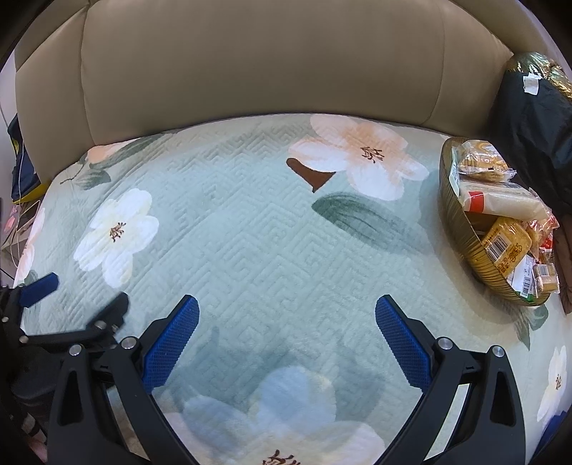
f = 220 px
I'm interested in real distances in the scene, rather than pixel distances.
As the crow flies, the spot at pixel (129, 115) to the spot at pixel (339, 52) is 0.352 m.
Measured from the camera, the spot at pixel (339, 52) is 0.240 m away.
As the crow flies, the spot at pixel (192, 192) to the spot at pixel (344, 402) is 0.273 m.
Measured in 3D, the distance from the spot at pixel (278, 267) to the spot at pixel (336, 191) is 0.118 m.
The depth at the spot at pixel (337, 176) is 0.268 m.
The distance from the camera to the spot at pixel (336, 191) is 0.254 m.
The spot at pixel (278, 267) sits 0.202 m from the camera.
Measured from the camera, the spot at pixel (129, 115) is 0.262 m away.
